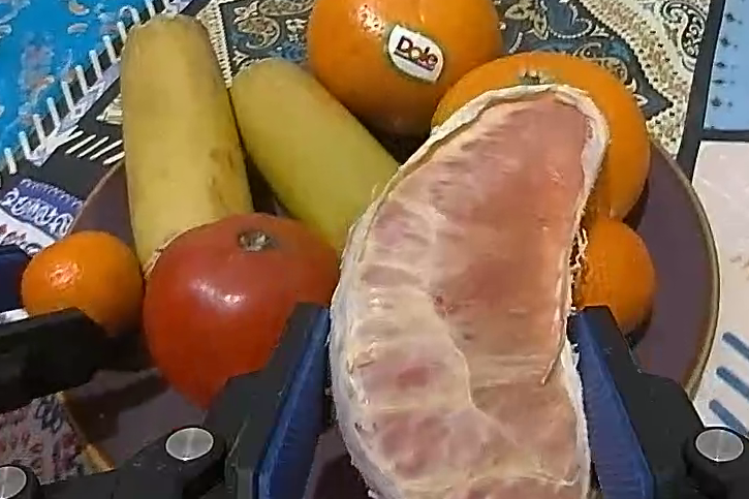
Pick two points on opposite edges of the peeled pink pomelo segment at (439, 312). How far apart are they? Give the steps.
Physical size: about 4.3 cm
Endpoints: (332, 307), (567, 319)
Size in the image = sqrt((567 - 332)^2 + (319 - 307)^2) = 235 px
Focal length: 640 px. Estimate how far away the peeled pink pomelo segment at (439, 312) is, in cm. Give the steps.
Distance = focal length * physical size / size in the image = 640 * 4.3 / 235 = 11.7 cm
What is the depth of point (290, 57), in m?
0.269
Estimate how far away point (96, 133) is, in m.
0.241
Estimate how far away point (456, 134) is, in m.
0.135
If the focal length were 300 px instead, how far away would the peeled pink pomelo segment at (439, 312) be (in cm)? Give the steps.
Distance = focal length * physical size / size in the image = 300 * 4.3 / 235 = 5.5 cm
